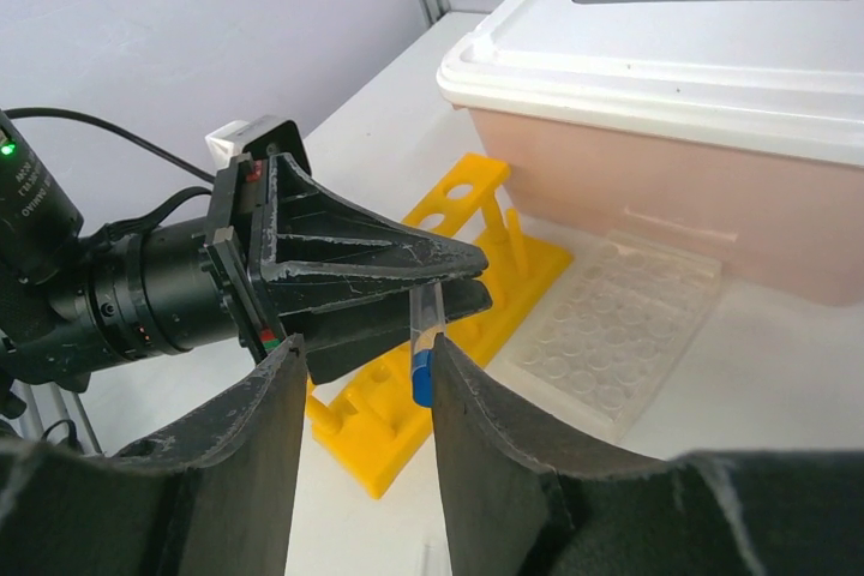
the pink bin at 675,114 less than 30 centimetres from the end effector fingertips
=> Yes.
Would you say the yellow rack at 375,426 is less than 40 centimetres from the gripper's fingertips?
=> Yes.
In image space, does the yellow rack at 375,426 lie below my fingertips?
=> Yes.
